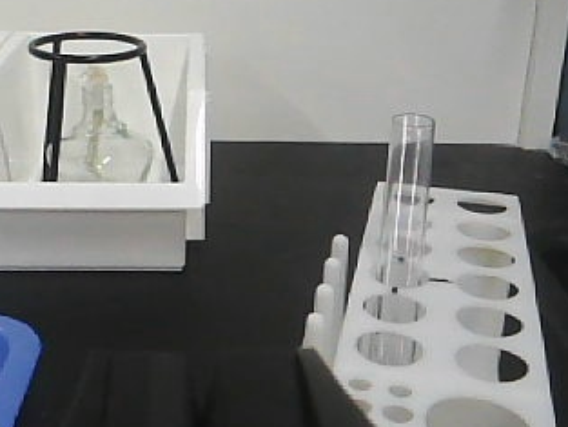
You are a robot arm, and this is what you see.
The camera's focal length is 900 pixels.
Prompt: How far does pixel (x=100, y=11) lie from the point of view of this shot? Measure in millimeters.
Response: Roughly 772mm from the viewpoint.

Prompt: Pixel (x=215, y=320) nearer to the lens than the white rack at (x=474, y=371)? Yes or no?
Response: No

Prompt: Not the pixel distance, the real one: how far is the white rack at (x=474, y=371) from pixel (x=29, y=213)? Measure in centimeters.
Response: About 31.9cm apart.

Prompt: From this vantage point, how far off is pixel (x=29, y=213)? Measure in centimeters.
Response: Looks like 53.9cm.

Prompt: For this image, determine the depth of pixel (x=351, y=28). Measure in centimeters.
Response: Roughly 79.4cm from the viewpoint.

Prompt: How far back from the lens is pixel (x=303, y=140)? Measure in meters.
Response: Depth: 0.829m.

